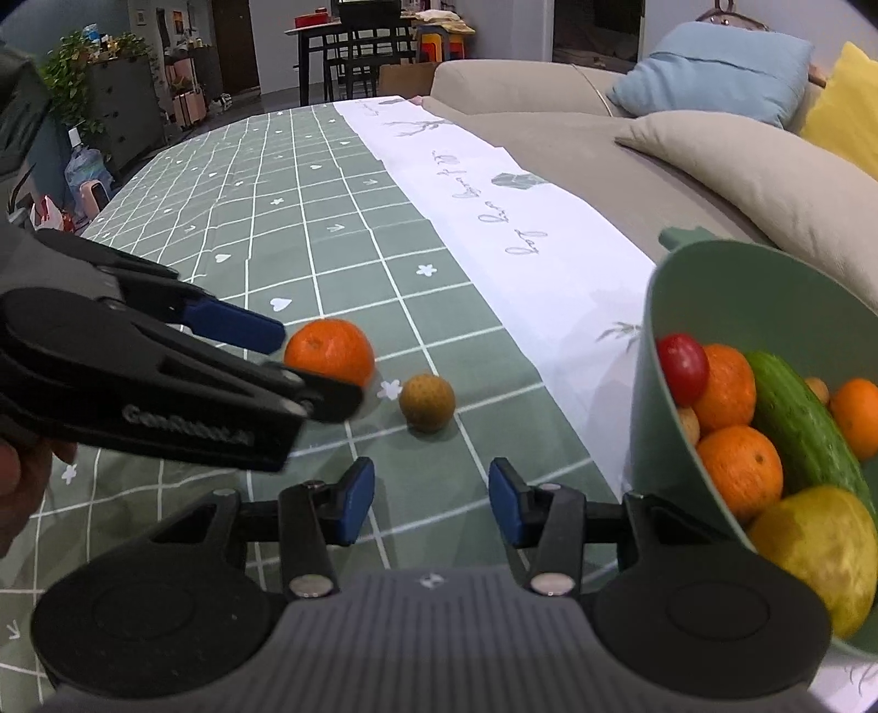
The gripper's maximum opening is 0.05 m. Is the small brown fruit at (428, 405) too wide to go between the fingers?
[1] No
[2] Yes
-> 1
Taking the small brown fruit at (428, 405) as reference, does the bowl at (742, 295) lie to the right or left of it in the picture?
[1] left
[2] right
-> 2
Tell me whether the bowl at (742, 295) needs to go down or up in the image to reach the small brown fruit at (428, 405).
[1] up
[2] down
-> 2
